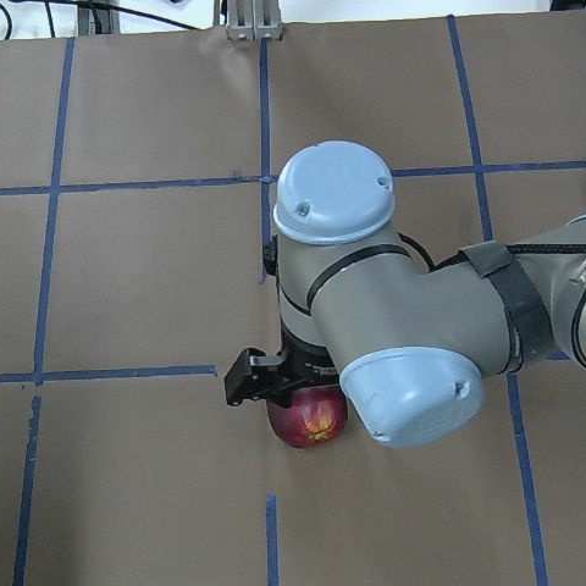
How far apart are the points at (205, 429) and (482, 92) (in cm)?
53.1
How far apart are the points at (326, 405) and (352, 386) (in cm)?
27.0
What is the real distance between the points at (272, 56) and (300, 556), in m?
0.61
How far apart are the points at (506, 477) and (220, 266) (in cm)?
37.4
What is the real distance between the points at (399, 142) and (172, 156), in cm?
26.5
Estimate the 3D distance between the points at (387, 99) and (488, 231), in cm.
21.6
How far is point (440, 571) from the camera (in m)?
0.79
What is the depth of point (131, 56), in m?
1.08
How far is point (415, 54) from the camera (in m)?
1.04
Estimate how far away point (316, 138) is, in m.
1.00
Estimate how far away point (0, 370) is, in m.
0.90
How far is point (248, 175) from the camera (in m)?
0.98
